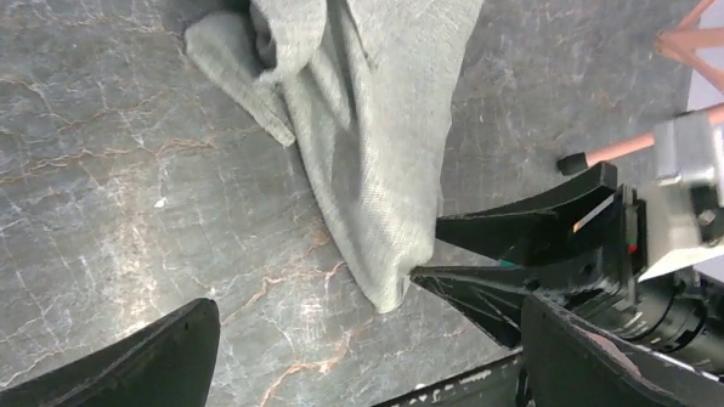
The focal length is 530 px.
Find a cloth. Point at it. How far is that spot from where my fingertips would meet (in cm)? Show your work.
Where the fingertips would meet: at (366, 304), depth ≈ 14.9 cm
Cloth: at (338, 60), depth ≈ 28.0 cm
Forward = object depth - fingertip depth = 28.0 - 14.9 = 13.1 cm
Right of the fingertips ≈ -1.7 cm
Down from the fingertips ≈ -11.4 cm
Straight-line distance = sqrt(forward^2 + right^2 + down^2) = sqrt(13.1^2 + (-1.7)^2 + (-11.4)^2) = 17.4 cm
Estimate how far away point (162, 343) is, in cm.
10.8
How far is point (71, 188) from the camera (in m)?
0.242
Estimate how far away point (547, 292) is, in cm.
28.0
